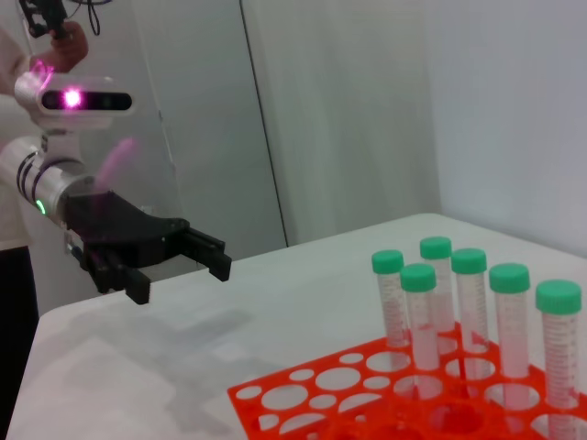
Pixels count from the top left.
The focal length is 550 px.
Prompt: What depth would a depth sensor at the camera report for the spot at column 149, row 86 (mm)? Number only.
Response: 1809

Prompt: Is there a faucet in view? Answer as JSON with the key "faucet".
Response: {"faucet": false}

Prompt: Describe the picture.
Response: A robot arm with a black gripper reaches over a white table where green-capped tubes stand in a red rack.

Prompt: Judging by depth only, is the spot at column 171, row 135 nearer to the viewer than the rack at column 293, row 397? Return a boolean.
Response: false

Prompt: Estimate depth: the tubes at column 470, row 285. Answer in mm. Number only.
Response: 353

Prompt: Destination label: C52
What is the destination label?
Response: The destination label is C52.

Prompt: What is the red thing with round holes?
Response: A tube rack

